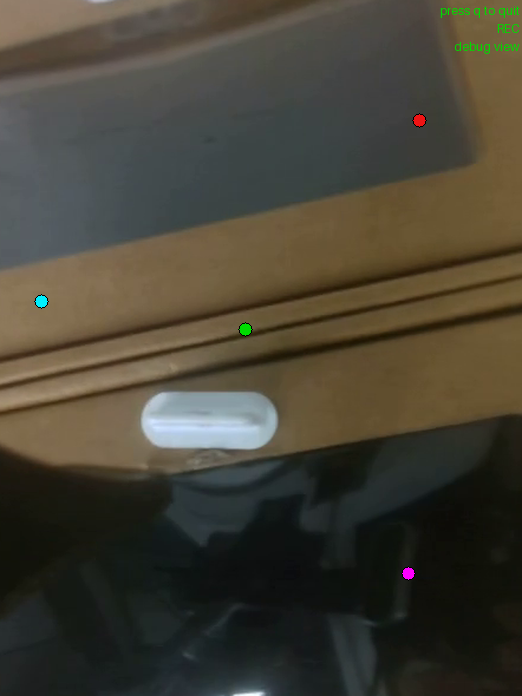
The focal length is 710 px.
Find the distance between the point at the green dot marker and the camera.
21.0 cm.
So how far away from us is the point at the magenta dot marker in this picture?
19.6 cm.
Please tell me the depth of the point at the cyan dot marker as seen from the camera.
22.0 cm.
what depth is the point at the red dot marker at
21.8 cm.
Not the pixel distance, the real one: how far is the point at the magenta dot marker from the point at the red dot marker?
13.3 cm.
